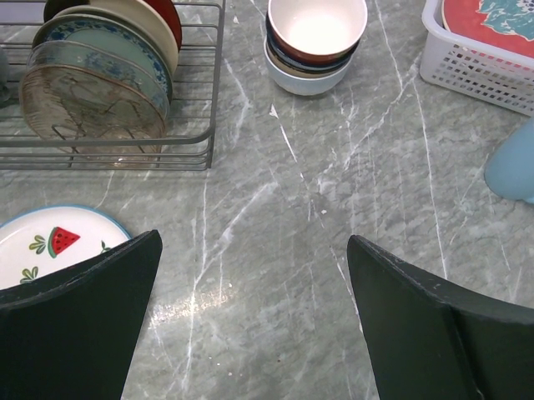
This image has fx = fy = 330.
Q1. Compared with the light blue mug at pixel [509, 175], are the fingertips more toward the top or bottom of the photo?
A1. Bottom.

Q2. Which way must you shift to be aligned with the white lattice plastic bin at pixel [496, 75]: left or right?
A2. Right.

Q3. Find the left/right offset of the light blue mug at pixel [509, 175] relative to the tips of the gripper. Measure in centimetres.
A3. Right by 28.9 centimetres.

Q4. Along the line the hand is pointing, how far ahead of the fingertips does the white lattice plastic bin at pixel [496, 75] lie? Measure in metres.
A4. ~0.305 metres.

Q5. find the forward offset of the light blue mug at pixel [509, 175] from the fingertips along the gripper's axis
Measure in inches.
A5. ~7.4 inches.

